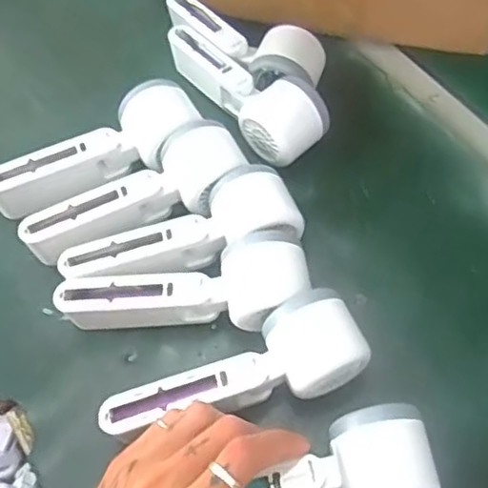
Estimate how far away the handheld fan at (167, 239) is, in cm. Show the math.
Edges: (56, 268), (291, 197)
True size ≈ 17.6 cm
Size in pixels = √((291 - 56)² + (268 - 197)²) = 245 px
Focal length ≈ 610 px
Depth = focal length × true size / size in pixels = 610 × 17.6 / 245 = 43.8 cm
